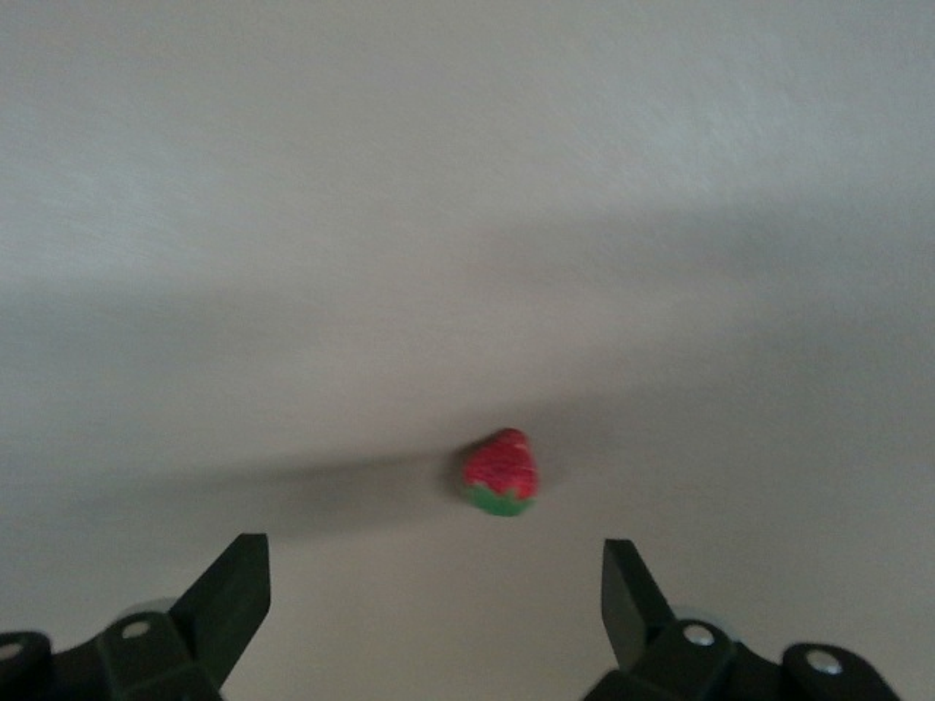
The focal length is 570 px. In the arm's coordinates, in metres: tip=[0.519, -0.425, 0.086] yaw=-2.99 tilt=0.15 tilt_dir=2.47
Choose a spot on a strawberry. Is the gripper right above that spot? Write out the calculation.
Strawberry: at (501, 475)
Where the gripper would land: (428, 457)
Error right in the image ≈ 0.029 m
Error up in the image ≈ -0.001 m
Image right, in the arm's axes = (cos(yaw), sin(yaw)) = (cos(-2.99), sin(-2.99)) = (-0.989, -0.151)
Image up, in the arm's axes = (-sin(yaw), cos(yaw)) = (0.151, -0.989)
Move = error right × image right + error up × image up = 0.029 × (-0.989, -0.151) + (-0.001) × (0.151, -0.989) = (-0.029, -0.003) m
New position = tip + move = (0.519, -0.425) + (-0.029, -0.003) = (0.490, -0.428) m
Distance to move = √((-0.029)² + (-0.003)²) = 0.029 m
Lined up (within 0.02 m)? 0.029 ≥ 0.02, so no
